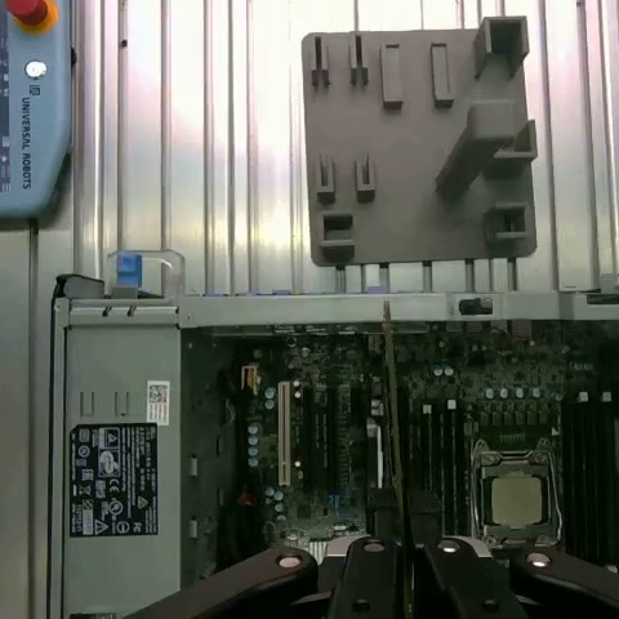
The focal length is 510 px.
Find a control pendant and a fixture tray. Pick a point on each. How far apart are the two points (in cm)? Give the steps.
Control pendant: pixel (9, 116), depth: about 43.1 cm
Fixture tray: pixel (409, 143), depth: about 46.7 cm
Gap across the image: about 34.4 cm
Depth gap = 46.7 - 43.1 = 3.6 cm
Total distance = sqrt(gap across the image^2 + depth gap^2) = sqrt(34.4^2 + 3.6^2) = 34.6 cm
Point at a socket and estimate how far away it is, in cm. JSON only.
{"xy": [515, 495], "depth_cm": 43.6}
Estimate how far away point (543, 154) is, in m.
0.48
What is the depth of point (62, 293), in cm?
29.5
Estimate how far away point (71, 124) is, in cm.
44.2
